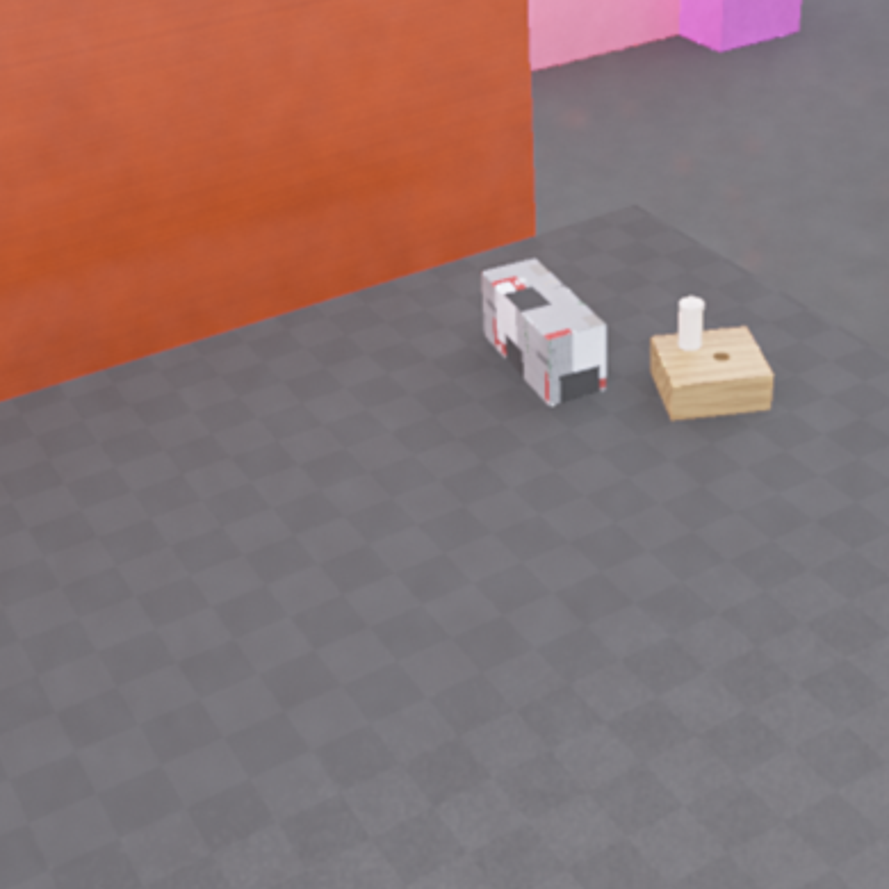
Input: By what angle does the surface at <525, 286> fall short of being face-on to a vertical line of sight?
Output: roughly 0°
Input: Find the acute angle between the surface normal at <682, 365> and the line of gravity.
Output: roughly 0°
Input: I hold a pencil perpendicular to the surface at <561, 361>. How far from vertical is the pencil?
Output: roughly 90°
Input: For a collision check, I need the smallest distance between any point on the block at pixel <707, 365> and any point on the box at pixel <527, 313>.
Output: roughly 4.1 centimetres
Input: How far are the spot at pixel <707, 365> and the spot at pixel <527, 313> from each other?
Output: roughly 14.2 centimetres
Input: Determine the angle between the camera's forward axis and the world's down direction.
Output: roughly 56°
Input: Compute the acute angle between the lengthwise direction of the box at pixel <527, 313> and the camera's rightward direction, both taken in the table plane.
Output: roughly 68°
